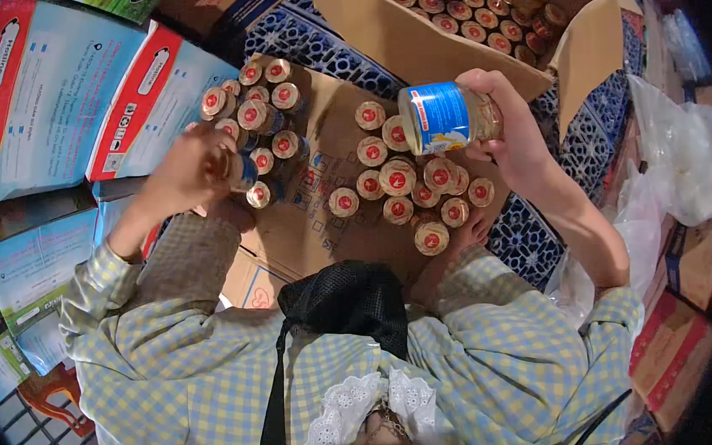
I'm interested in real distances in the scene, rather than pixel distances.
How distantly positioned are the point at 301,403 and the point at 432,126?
265mm

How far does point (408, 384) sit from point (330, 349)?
0.131 meters

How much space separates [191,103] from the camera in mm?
382

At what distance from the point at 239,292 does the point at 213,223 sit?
23.1 cm

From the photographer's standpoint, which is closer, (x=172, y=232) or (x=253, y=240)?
(x=172, y=232)

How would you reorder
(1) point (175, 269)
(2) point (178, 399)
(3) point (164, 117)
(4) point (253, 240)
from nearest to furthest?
(2) point (178, 399), (1) point (175, 269), (3) point (164, 117), (4) point (253, 240)

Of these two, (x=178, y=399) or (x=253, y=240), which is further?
(x=253, y=240)

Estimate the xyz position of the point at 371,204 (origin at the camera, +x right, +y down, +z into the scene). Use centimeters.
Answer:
(2.9, -3.3, 48.7)

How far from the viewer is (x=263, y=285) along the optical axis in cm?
53.8

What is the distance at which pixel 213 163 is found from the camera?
266 mm

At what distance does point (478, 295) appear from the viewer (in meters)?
0.312

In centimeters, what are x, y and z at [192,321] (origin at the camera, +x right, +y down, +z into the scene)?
(-17.4, 11.0, 22.6)

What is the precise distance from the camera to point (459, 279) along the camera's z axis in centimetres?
35.4

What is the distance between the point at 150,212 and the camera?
0.206 metres

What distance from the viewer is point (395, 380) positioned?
0.195 m

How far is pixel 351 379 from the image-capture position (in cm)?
21.1

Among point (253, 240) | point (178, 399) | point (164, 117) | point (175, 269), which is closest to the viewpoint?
point (178, 399)

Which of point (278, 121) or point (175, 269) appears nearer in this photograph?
point (175, 269)

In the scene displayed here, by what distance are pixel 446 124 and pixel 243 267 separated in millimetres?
527

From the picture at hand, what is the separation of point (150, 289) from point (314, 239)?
322 mm

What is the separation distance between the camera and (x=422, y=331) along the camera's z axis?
0.976 feet

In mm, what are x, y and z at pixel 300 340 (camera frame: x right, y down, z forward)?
(-68, 149, 300)

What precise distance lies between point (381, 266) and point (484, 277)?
0.457ft
